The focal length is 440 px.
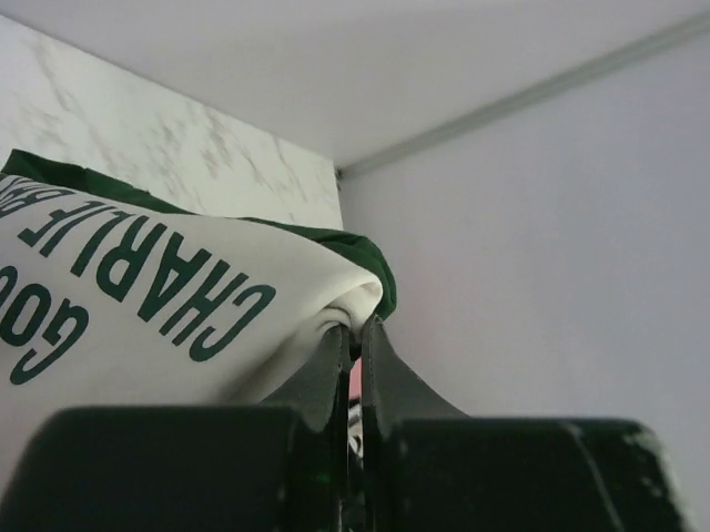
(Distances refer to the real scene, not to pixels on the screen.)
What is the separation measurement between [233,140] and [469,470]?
848 mm

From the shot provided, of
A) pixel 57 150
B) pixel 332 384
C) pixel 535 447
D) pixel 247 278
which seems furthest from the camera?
pixel 57 150

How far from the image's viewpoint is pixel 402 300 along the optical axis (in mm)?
1008

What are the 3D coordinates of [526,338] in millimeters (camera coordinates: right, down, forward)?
(326, 139, 853)

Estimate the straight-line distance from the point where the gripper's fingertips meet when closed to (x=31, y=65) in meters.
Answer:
0.627

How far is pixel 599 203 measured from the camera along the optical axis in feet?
2.629

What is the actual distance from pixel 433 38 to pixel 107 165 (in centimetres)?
52.1

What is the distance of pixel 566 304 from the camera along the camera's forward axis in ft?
2.688

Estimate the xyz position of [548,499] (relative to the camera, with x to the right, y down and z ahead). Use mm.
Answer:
(13, 16, 29)

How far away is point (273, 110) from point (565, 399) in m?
0.772

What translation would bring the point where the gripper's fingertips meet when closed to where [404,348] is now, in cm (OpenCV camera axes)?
(10.0, 16.5, 84.5)

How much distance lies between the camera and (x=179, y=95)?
719mm

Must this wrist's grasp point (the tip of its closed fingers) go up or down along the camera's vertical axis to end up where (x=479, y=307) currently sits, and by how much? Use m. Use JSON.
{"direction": "down", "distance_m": 0.063}

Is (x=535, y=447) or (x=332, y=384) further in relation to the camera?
(x=332, y=384)

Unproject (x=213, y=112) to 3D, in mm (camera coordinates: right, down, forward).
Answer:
(-265, -280, 776)

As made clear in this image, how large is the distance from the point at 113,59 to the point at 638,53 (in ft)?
2.886

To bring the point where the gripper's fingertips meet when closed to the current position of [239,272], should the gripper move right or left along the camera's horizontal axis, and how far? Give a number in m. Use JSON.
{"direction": "left", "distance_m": 0.038}

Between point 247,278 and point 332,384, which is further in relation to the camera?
point 247,278

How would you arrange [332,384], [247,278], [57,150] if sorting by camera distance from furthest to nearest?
1. [57,150]
2. [247,278]
3. [332,384]

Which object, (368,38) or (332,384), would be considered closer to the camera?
(332,384)

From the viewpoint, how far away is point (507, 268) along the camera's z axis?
0.884 metres

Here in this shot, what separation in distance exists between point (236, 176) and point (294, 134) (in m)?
0.190

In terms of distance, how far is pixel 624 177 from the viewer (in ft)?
2.567

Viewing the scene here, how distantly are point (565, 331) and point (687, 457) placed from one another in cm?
26.6

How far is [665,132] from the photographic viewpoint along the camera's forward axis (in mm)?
751

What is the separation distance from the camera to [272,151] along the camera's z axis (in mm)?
890

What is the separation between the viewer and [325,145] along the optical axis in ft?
3.232
